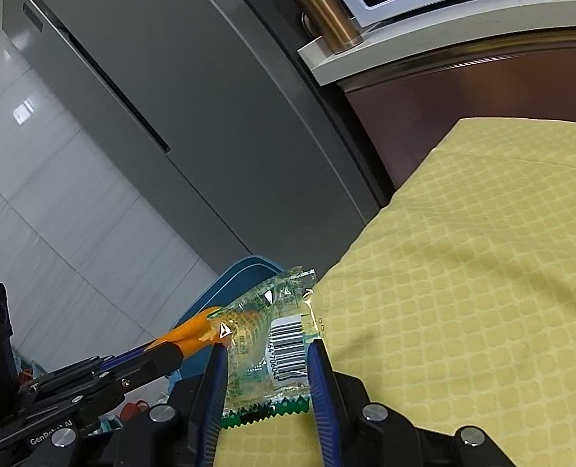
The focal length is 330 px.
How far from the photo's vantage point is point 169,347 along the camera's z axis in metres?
0.185

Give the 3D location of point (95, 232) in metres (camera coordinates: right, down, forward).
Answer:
(-0.783, -0.021, 1.176)

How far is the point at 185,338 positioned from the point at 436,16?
0.628 m

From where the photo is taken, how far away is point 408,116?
571mm

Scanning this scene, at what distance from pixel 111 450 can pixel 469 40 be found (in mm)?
587

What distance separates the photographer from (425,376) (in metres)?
0.149

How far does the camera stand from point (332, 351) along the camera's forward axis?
19.6 cm

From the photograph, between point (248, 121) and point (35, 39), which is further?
point (35, 39)

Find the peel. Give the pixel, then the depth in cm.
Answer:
(194, 330), 18.8 cm

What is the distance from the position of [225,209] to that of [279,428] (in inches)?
35.08

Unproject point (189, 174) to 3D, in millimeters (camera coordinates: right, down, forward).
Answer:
(-298, -186, 969)

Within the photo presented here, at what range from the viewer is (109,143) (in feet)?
3.591

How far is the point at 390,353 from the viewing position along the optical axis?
17.2cm

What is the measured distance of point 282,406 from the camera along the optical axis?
0.363 ft

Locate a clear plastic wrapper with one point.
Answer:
(271, 346)

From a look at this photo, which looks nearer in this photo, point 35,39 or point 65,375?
point 65,375

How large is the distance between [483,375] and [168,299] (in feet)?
4.695

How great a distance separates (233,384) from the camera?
4.94 inches

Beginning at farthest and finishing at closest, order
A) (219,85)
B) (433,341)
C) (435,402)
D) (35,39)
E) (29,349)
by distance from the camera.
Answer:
1. (29,349)
2. (35,39)
3. (219,85)
4. (433,341)
5. (435,402)
